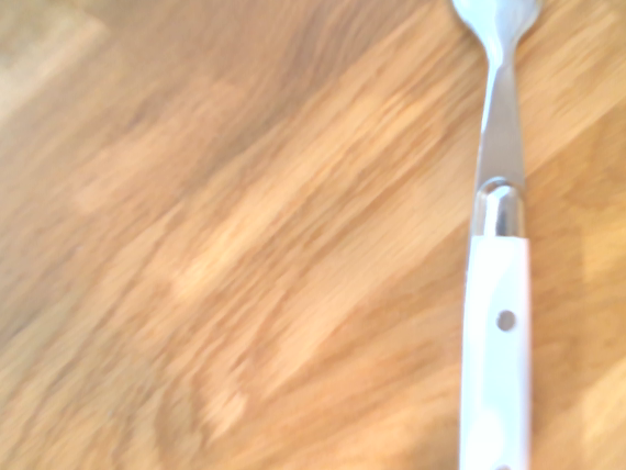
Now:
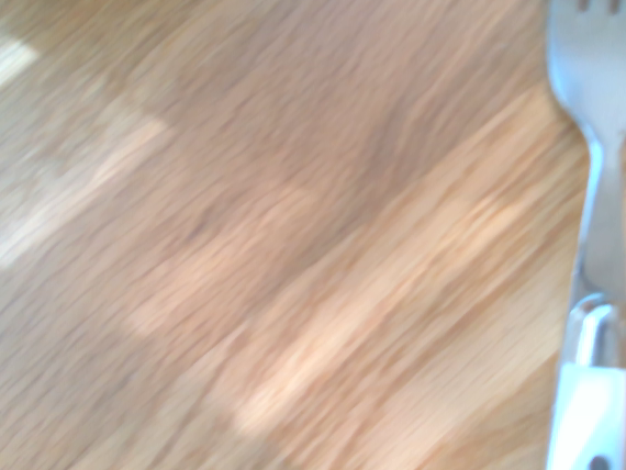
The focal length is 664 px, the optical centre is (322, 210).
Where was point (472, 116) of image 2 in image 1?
[382, 23]
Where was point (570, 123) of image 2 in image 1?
[467, 31]
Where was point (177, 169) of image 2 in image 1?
[117, 65]
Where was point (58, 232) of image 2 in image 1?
[7, 120]
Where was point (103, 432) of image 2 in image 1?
[50, 301]
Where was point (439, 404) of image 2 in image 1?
[354, 274]
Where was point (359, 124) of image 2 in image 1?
[283, 28]
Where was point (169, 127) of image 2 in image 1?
[108, 28]
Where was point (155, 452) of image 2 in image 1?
[98, 319]
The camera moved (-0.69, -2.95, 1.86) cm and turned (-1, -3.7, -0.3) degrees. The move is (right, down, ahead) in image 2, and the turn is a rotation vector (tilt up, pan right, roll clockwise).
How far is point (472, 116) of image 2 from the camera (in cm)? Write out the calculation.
Same point in image 1: (382, 23)
Lens distortion: small
Without the rotation = (382, 23) rotated by (1, 3.7, 0.3) degrees = (427, 9)
Shift in y = 9 − 116 = -107 px
Pixels from centre = 9 − 210 = -201 px
Depth = (focal length × move down − pixels from centre × move ahead) ÷ shift = (664 × (-2.95) − (-201) × 1.86) ÷ (-107) = (-1958.8 − (-373.86)) ÷ (-107) = -1584.94 ÷ (-107) = 14.8 cm
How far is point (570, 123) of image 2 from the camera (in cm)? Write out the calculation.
Same point in image 1: (467, 31)
Lens distortion: small
Without the rotation = (467, 31) rotated by (1, 3.7, 0.3) degrees = (514, 16)
Shift in y = 16 − 123 = -107 px
Pixels from centre = 16 − 210 = -194 px
Depth = (focal length × move down − pixels from centre × move ahead) ÷ shift = (664 × (-2.95) − (-194) × 1.86) ÷ (-107) = (-1958.8 − (-360.84)) ÷ (-107) = -1597.96 ÷ (-107) = 14.9 cm
